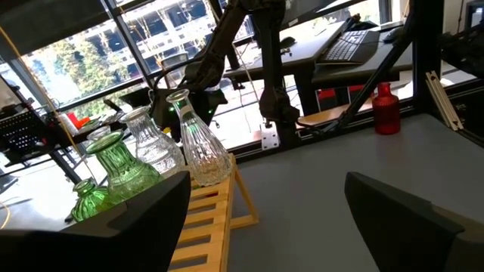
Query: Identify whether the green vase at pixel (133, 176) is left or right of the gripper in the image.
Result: Left
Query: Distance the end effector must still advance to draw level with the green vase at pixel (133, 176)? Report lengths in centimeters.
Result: 18.2 centimeters
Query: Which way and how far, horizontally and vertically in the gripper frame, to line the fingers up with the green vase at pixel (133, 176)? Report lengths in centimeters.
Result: 15.4 centimeters to the left and 9.8 centimeters down
